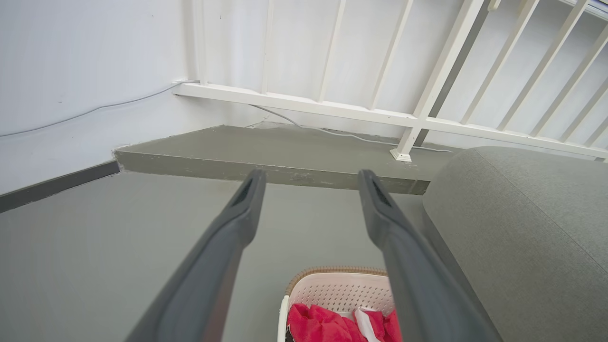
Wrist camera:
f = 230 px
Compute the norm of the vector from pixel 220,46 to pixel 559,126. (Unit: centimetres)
146.8 centimeters
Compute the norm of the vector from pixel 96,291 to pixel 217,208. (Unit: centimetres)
31.4 centimeters
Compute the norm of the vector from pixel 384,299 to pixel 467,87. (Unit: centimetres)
98.5 centimeters
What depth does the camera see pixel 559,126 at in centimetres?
99.0 centimeters
